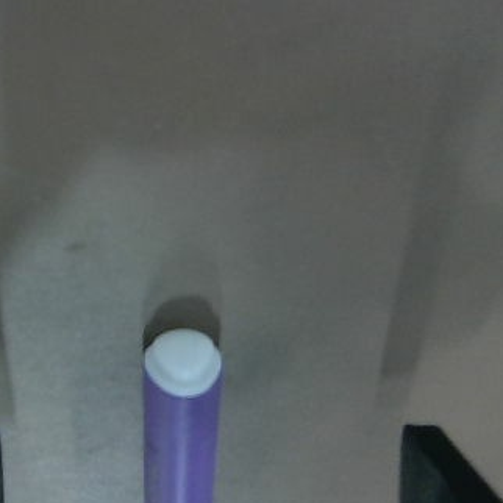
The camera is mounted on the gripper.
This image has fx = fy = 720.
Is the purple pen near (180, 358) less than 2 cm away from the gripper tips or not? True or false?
false
